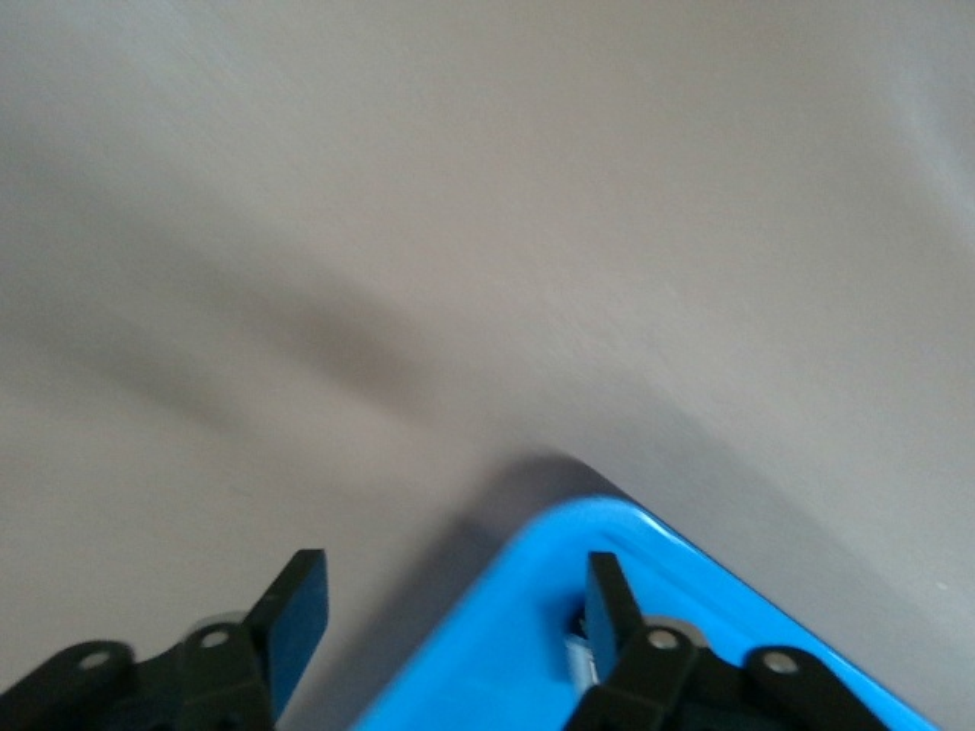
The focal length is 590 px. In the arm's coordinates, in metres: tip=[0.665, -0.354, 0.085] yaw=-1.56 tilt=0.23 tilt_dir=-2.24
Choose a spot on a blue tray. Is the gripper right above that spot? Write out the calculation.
Blue tray: pixel (672, 593)
Where the gripper would land: (429, 471)
Gap right in the image ≈ 0.113 m
Gap up in the image ≈ -0.072 m
Image right, in the arm's axes = (cos(yaw), sin(yaw)) = (cos(-1.56), sin(-1.56)) = (0.011, -1.000)
Image up, in the arm's axes = (-sin(yaw), cos(yaw)) = (1.000, 0.011)
Move = gap right × image right + gap up × image up = 0.113 × (0.011, -1.000) + (-0.072) × (1.000, 0.011) = (-0.071, -0.114) m
Goal = tip + move = (0.665, -0.354) + (-0.071, -0.114) = (0.594, -0.468) m
Distance to move = √((-0.071)² + (-0.114)²) = 0.134 m
Lined up (within 0.02 m)? 0.134 ≥ 0.02, so no
